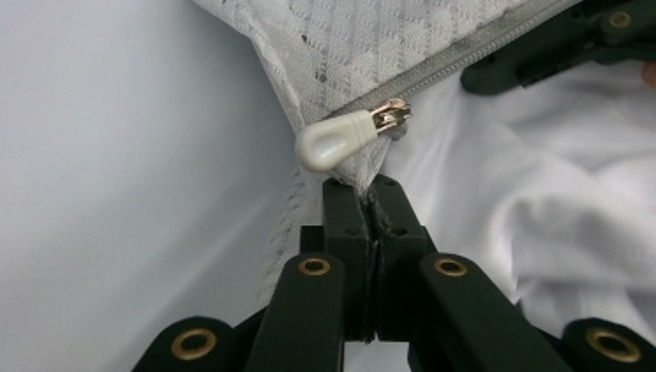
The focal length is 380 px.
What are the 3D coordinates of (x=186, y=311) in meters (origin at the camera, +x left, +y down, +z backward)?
(0.047, 0.041, -0.126)

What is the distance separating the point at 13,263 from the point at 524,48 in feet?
0.62

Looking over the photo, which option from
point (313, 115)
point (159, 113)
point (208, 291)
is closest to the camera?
point (313, 115)

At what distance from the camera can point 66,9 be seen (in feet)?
0.59

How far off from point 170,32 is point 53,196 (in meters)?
0.09

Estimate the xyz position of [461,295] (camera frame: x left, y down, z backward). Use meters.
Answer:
(-0.023, 0.019, -0.065)

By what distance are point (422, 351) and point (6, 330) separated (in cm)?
12.3

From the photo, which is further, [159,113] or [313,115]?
[159,113]

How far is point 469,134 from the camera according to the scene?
172 mm

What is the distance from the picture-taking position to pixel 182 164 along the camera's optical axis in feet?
0.50

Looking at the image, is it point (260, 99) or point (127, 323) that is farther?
point (260, 99)

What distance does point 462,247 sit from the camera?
15.2 cm

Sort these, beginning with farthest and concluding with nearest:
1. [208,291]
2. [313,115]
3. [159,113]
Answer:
[159,113] > [208,291] > [313,115]

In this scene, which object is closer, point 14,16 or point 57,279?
point 57,279

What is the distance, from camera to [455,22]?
0.12 m

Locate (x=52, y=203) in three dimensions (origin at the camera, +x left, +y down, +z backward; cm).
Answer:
(9.9, 0.6, -13.5)

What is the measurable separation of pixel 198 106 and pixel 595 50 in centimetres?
15.2

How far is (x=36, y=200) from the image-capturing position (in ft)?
0.44

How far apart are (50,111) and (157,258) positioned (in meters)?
0.08

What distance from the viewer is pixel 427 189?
166 millimetres

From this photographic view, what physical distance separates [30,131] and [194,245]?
8.1 cm

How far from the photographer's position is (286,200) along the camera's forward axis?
0.15 meters

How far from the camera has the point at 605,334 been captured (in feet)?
0.20
